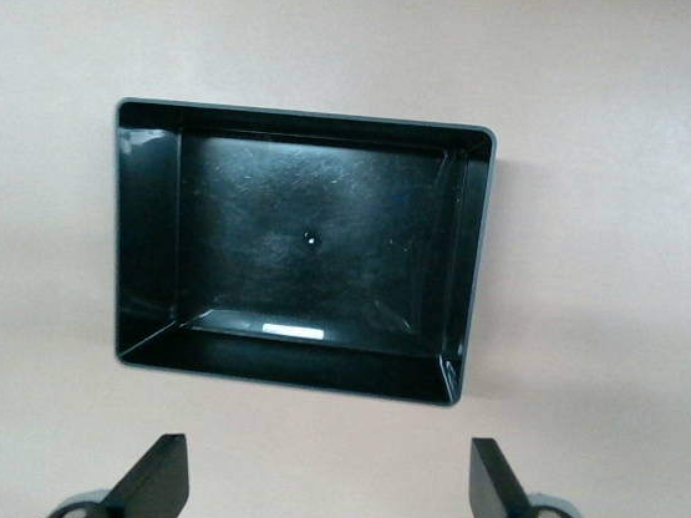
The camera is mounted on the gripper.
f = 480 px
Q: What's the distance to the box at pixel (310,248) from the camera position? Report lengths in centimeters. It may not be in the frame, in which case answer 'NOT_FOUND'.
A: Around 51.6 centimeters.
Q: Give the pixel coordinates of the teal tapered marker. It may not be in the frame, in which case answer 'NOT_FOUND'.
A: NOT_FOUND
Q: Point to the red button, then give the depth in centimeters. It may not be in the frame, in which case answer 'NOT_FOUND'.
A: NOT_FOUND
Q: What's the depth to the point at (676,476)? Report lengths in centimeters.
A: 49.9 centimeters.
Q: How far away does the point at (575,250) sit from the point where this was shot? Report lengths in centimeters.
A: Estimated at 48.2 centimeters.
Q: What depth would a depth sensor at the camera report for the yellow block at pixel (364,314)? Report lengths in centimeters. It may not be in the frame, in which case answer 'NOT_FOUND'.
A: NOT_FOUND
